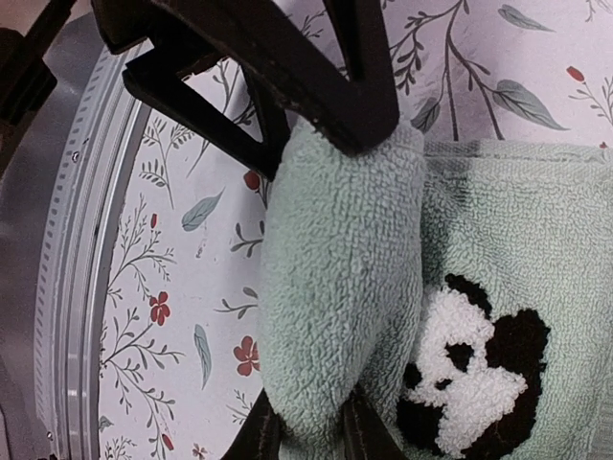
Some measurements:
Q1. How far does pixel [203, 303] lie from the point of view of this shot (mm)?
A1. It's 147 millimetres away.

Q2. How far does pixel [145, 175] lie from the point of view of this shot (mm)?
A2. It's 183 millimetres away.

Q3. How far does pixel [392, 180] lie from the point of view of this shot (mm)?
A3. It's 74 millimetres away.

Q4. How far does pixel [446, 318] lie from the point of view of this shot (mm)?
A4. It's 88 millimetres away.

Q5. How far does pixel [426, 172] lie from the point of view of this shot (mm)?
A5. It's 103 millimetres away.

